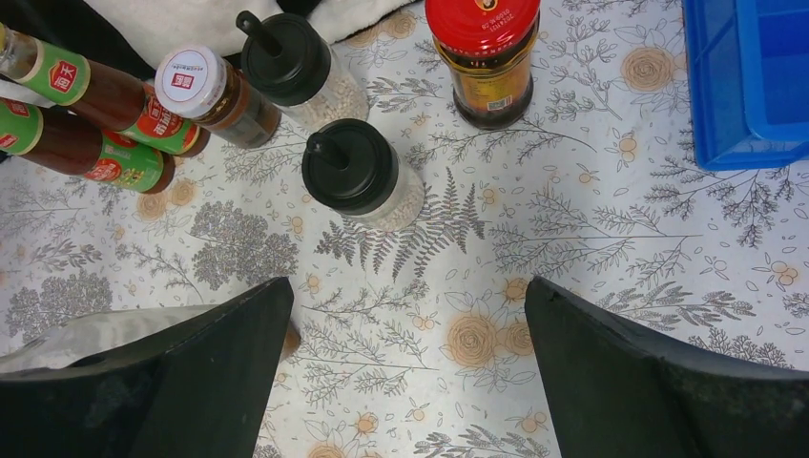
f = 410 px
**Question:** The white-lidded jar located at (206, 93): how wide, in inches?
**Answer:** 2.2

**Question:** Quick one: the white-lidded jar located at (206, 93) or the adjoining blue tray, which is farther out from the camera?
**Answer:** white-lidded jar

